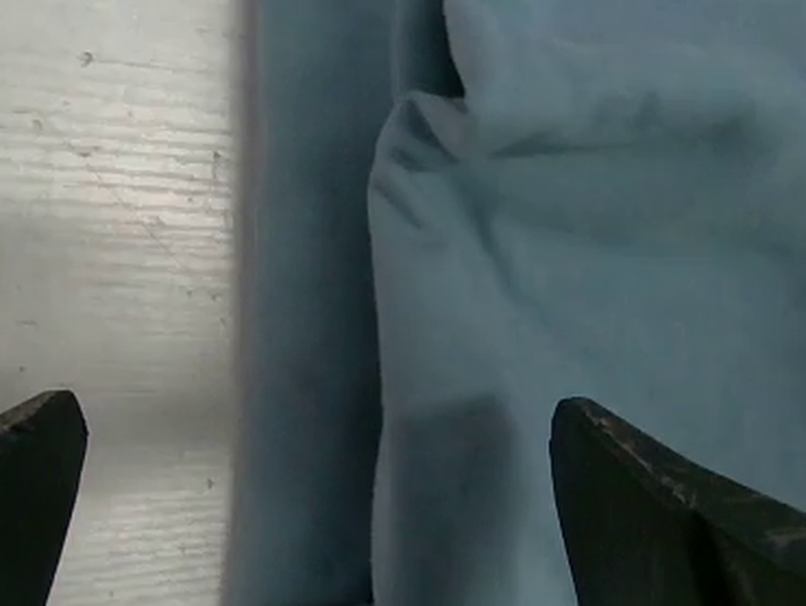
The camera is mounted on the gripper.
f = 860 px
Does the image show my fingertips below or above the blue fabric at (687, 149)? below
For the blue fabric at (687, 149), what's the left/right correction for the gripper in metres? 0.075 meters to the right
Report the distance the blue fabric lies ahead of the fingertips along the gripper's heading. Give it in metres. 0.056 meters
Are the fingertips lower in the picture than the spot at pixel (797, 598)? no
